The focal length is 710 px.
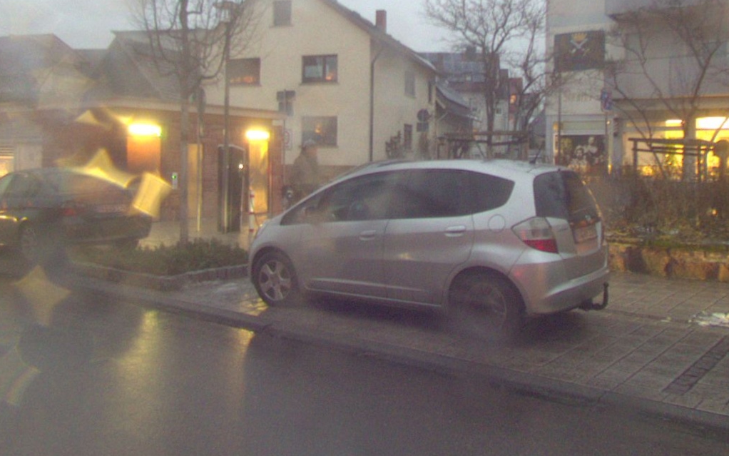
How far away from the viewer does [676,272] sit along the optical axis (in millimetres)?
8955

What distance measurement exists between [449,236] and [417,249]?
0.36 m

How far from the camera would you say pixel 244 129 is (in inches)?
789

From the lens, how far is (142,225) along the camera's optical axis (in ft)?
36.0

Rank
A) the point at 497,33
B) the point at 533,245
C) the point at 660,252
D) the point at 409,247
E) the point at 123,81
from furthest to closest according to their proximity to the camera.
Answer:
1. the point at 123,81
2. the point at 497,33
3. the point at 660,252
4. the point at 409,247
5. the point at 533,245

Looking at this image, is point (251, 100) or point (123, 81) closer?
point (251, 100)

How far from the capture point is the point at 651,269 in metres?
9.08

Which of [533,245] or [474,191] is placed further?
[474,191]

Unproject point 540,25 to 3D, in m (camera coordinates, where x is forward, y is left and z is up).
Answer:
(12.61, -3.19, 3.56)

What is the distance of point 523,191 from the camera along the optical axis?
19.4 feet

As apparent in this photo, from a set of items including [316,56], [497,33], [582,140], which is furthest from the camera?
[316,56]

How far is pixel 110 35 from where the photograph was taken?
53.6m

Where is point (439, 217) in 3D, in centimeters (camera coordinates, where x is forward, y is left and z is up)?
(721, -76, 11)

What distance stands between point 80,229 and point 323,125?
24.6 metres

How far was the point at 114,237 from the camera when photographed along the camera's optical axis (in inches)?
422

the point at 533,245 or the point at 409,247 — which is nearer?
the point at 533,245

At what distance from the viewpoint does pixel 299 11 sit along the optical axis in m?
30.9

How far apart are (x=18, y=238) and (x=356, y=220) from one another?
6.63 m

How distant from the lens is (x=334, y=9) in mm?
30407

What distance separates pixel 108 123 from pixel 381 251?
12160mm

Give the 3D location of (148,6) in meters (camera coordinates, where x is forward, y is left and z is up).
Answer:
(9.33, 2.91, 2.90)

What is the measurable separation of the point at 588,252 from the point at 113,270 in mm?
6231

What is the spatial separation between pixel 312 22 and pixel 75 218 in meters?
22.1
